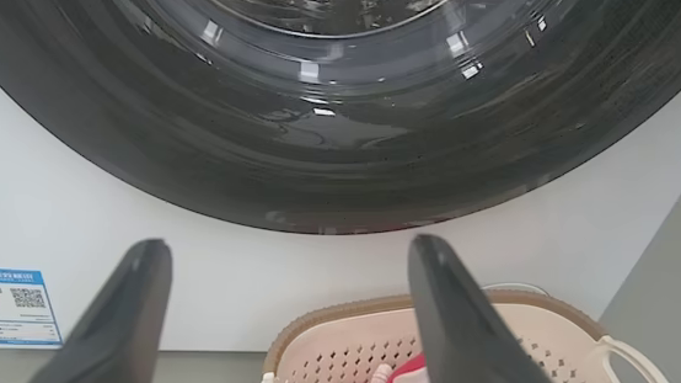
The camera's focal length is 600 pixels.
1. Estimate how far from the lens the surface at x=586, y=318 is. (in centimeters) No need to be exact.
54 centimeters
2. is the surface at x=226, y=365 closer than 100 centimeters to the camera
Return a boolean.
true
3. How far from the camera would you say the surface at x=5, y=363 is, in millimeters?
580 millimeters
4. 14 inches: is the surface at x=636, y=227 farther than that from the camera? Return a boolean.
true
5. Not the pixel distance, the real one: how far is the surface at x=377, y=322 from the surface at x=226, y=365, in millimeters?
196 millimeters
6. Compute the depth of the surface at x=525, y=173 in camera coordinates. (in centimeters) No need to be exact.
45 centimeters
